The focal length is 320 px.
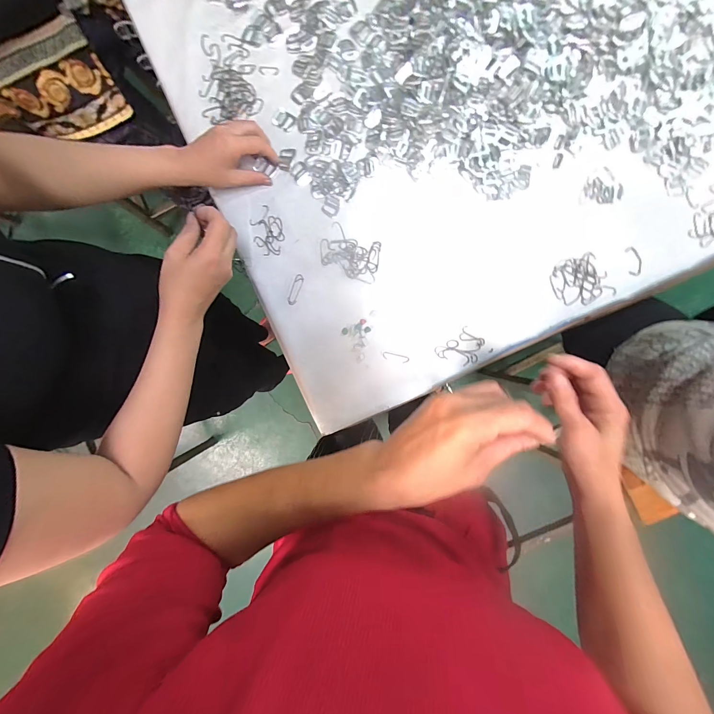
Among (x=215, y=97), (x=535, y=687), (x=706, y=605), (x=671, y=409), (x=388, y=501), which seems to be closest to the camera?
(x=535, y=687)

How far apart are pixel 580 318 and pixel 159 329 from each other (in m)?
0.560

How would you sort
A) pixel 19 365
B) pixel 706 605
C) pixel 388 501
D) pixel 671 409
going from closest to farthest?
1. pixel 388 501
2. pixel 19 365
3. pixel 671 409
4. pixel 706 605

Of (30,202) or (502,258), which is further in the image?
(502,258)

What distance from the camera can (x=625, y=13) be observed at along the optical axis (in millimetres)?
436

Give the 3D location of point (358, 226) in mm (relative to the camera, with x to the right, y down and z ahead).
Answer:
(3, -198, 479)

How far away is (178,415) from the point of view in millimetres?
346

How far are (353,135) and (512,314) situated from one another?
359 mm

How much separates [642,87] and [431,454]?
62.4cm

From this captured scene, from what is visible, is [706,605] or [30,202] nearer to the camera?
[30,202]

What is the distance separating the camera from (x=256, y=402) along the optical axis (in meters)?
1.294

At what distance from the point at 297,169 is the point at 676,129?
550mm

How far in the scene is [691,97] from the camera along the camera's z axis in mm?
444

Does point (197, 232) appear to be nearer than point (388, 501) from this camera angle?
No

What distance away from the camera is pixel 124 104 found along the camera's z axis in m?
0.626

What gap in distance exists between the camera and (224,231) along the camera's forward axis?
1.134 ft

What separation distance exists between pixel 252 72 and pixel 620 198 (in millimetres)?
579

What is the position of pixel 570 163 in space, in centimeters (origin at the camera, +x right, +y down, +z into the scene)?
(31.5, -28.5, 46.4)

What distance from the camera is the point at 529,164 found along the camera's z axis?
18.29 inches

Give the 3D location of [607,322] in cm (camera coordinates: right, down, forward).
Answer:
(53.6, -7.4, 67.4)

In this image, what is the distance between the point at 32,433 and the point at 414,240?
0.491 metres

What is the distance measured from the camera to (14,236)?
1266 mm

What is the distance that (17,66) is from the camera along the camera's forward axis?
55.2cm
